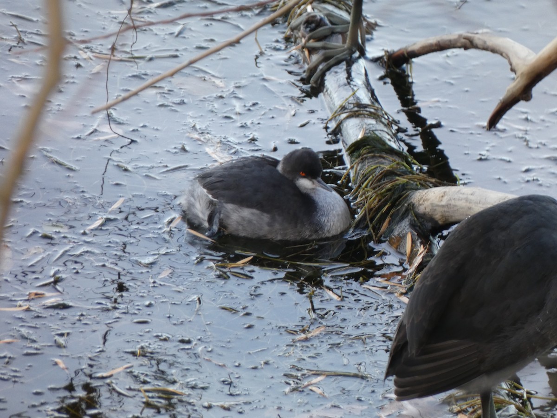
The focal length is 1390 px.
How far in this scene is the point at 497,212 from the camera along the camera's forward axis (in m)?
7.41

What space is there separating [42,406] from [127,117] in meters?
6.79

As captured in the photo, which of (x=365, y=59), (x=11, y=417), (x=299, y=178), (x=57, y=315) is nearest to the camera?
(x=11, y=417)

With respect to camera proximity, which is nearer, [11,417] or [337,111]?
[11,417]

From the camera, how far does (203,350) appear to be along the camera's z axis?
8.62 meters

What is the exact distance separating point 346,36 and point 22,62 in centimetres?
365

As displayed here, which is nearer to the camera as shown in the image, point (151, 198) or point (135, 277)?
point (135, 277)

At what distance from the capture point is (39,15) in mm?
16922

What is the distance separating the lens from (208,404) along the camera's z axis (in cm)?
768

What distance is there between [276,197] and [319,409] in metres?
3.61

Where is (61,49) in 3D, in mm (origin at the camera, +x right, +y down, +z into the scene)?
(-373, -274, 2393)

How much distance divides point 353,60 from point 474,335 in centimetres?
850

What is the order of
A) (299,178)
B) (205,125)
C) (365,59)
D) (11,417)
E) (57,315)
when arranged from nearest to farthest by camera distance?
(11,417) < (57,315) < (299,178) < (205,125) < (365,59)

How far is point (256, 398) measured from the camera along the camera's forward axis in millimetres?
7852

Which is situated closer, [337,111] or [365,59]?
[337,111]

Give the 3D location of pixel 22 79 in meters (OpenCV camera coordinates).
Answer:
(-2.70, -1.37, 14.66)

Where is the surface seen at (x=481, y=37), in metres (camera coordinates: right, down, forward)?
(2.00, -1.68, 13.66)

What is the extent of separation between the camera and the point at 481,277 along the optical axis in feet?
22.8

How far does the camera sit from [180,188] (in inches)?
476

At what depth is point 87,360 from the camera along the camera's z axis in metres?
8.22

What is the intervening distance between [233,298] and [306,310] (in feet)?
1.77

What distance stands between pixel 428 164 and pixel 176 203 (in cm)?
292

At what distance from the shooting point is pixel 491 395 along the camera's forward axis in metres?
7.24
